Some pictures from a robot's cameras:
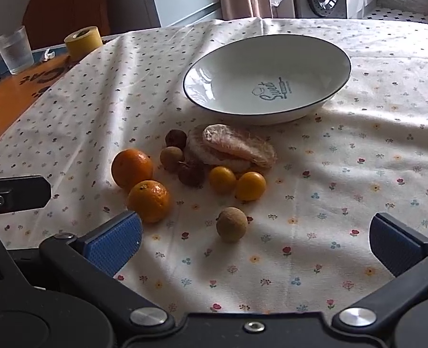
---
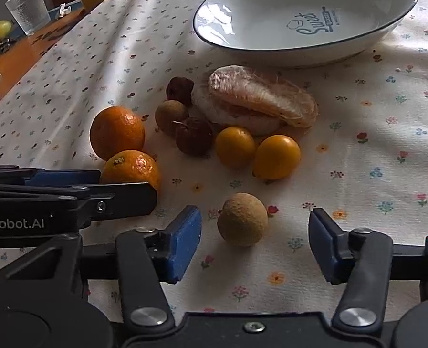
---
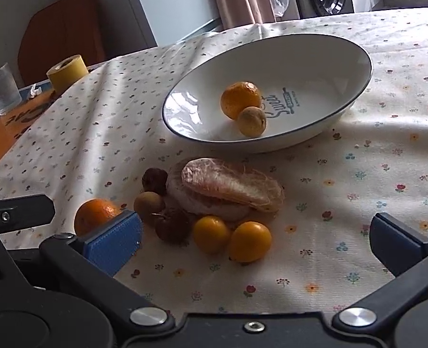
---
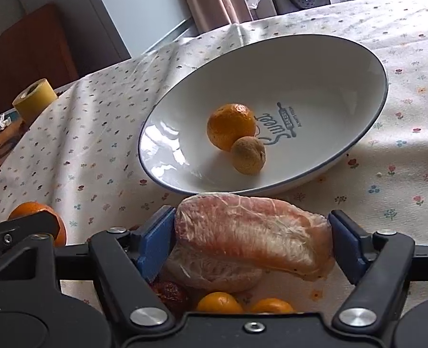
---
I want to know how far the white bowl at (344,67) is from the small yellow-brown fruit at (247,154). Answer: 0.118 meters
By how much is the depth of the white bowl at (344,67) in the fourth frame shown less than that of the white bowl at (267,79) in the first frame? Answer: 0.180 meters
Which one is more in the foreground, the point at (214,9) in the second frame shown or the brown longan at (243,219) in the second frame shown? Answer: the brown longan at (243,219) in the second frame shown
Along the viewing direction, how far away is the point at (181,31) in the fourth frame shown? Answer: 1.201 meters
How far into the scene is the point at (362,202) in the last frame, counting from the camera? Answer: 0.212 meters
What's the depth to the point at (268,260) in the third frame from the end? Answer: 0.176 meters
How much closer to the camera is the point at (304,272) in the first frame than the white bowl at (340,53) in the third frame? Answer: 0.083 meters
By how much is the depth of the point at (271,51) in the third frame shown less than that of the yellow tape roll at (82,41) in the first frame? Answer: 0.284 meters
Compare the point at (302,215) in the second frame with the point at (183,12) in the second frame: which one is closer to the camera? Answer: the point at (302,215) in the second frame
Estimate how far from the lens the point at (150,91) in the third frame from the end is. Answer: 0.319 meters
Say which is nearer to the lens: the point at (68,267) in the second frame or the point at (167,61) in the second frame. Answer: the point at (68,267) in the second frame
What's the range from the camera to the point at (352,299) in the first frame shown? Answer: 0.227 meters
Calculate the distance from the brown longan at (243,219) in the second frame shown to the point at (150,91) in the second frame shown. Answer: 0.190 meters
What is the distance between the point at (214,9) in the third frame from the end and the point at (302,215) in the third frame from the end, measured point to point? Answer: 0.239 meters
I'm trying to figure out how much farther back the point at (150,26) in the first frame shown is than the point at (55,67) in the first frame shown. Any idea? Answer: 0.490 meters
